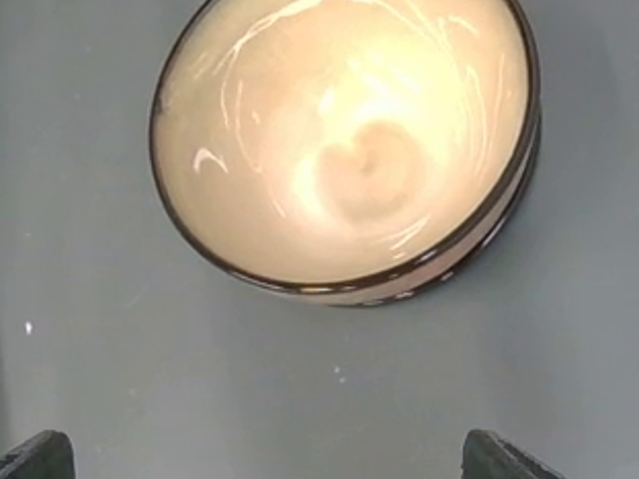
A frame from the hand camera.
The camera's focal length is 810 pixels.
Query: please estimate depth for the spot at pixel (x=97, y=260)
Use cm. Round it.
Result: 42 centimetres.
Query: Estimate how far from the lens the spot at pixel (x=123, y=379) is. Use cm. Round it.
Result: 39 centimetres.
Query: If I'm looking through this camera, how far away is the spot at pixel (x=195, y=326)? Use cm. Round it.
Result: 39 centimetres.
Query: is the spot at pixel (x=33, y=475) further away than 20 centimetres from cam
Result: No.
